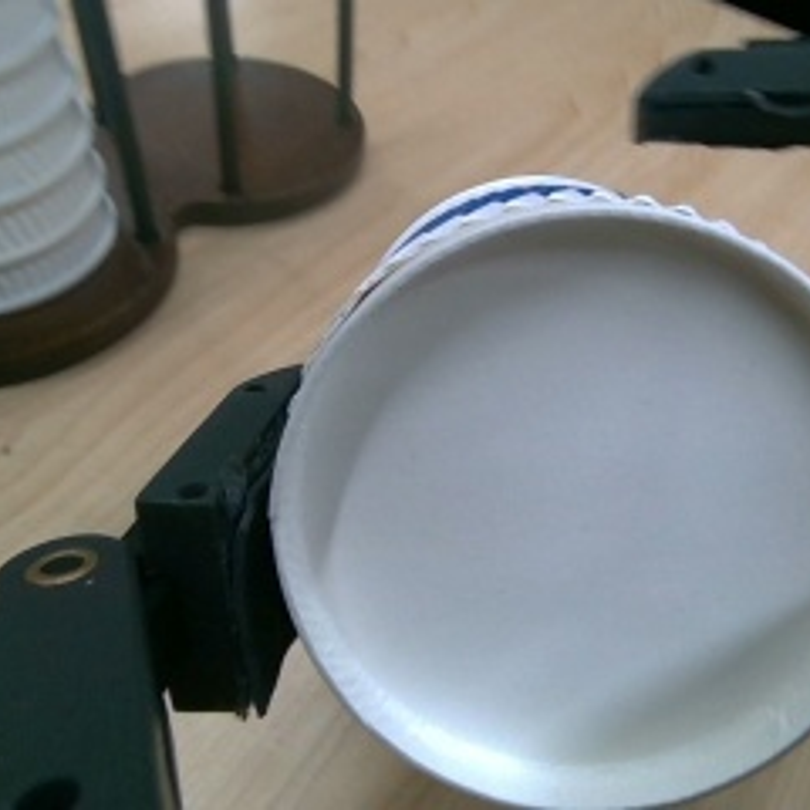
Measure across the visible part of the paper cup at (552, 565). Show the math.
Physical size: about 6.5 cm
Opposite edges: (420, 765), (764, 249)
Size in pixels = sqrt((764 - 420)^2 + (765 - 249)^2) = 620 px
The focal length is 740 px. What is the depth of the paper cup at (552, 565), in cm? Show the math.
Depth = focal length * physical size / size in pixels = 740 * 6.5 / 620 = 7.8 cm
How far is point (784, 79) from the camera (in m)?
0.117
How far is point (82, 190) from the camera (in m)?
0.214
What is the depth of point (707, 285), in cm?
7.7
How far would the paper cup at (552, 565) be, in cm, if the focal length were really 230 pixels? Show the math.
Depth = focal length * physical size / size in pixels = 230 * 6.5 / 620 = 2.4 cm
